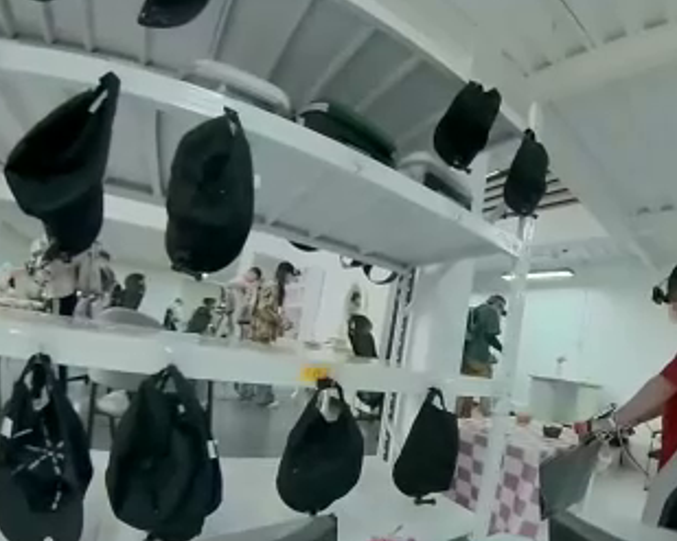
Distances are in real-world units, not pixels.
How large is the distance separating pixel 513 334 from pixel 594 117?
2.105 metres

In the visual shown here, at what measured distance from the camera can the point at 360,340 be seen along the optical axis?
278.7 centimetres

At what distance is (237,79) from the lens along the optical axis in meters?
0.821

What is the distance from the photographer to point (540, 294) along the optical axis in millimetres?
4342

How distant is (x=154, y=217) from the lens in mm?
4703

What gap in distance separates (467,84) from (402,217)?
420mm

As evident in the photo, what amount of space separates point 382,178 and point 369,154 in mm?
253

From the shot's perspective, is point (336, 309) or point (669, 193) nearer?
point (669, 193)

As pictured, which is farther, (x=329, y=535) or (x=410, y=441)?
(x=410, y=441)

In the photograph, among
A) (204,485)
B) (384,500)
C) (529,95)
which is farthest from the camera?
(529,95)

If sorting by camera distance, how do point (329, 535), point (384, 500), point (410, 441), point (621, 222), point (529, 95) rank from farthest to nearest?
point (621, 222), point (529, 95), point (384, 500), point (410, 441), point (329, 535)

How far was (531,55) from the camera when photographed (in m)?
1.714

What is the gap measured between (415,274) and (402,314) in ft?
0.592

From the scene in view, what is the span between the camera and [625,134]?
186.9cm

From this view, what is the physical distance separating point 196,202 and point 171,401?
0.287 meters

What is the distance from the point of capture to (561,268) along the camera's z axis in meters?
4.104

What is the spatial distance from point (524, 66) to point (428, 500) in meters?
2.405

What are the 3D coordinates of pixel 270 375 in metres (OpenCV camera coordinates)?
(-0.122, 0.175, 0.565)

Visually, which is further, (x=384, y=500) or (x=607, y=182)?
(x=607, y=182)

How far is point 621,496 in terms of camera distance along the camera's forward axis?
5.930 feet

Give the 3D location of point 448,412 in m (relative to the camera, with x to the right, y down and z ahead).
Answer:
(0.229, 0.307, 0.642)

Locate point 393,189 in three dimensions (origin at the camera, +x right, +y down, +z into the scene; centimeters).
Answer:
(11.3, -17.8, 72.7)

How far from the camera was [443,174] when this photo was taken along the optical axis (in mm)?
1013
